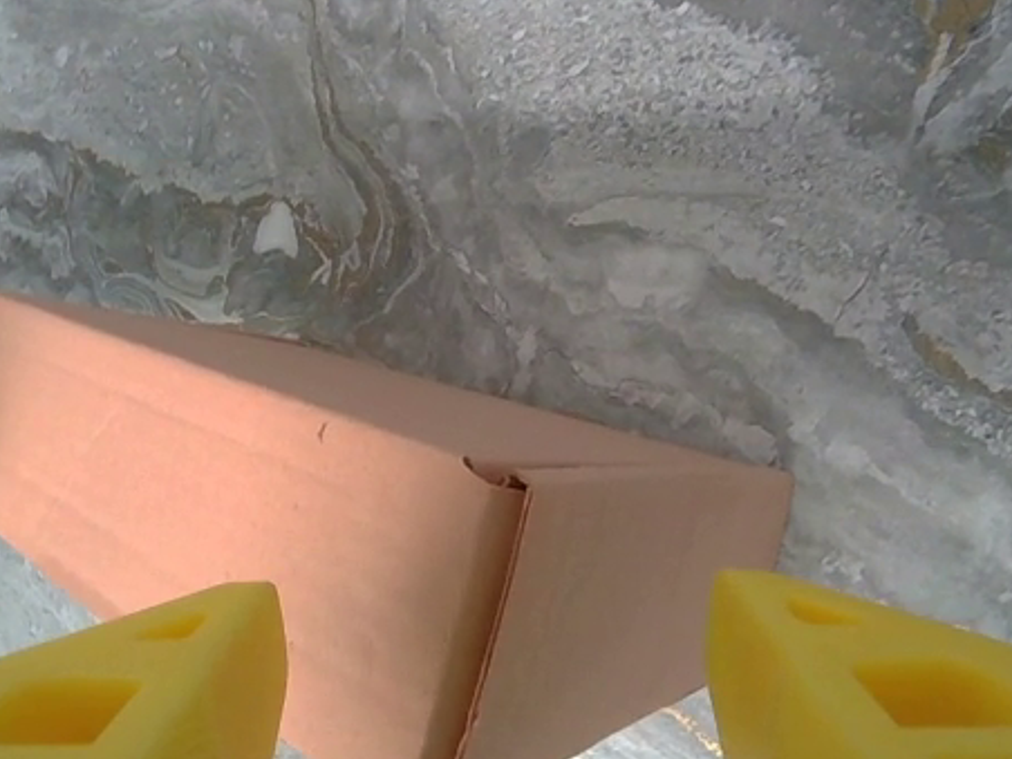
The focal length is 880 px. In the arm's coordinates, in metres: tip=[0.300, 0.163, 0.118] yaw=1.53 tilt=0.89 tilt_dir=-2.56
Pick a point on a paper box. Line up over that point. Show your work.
Paper box: at (493, 569)
Where the gripper would land: (540, 607)
Gap right in the picture ≈ -0.003 m
Gap up in the picture ≈ 0.005 m
Picture right, in the arm's axes = (cos(yaw), sin(yaw)) = (cos(1.53), sin(1.53)) = (0.041, 0.999)
Picture up, in the arm's axes = (-sin(yaw), cos(yaw)) = (-0.999, 0.041)
Move = gap right × picture right + gap up × picture up = -0.003 × (0.041, 0.999) + 0.005 × (-0.999, 0.041) = (-0.005, -0.003) m
Target = tip + move = (0.300, 0.163) + (-0.005, -0.003) = (0.295, 0.160) m
Distance to move = √((-0.005)² + (-0.003)²) = 0.006 m
Lined up before the move (within 0.02 m)? 0.006 < 0.02, so yes
